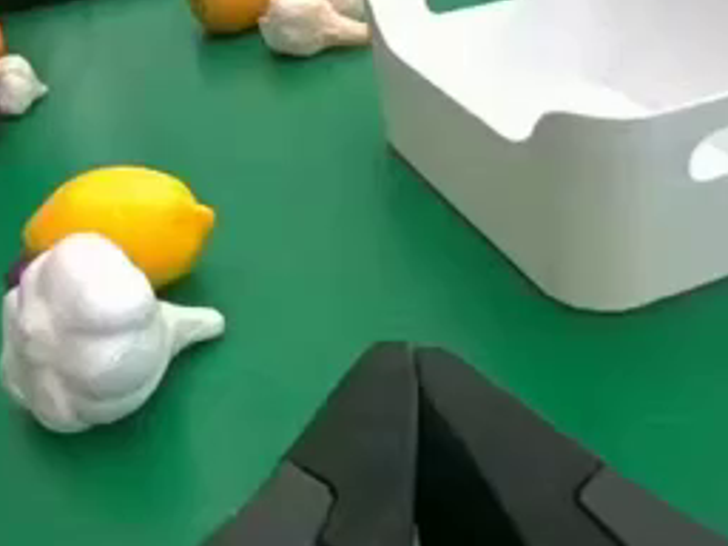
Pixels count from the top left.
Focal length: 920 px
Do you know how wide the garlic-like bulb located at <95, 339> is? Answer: about 5.5 cm
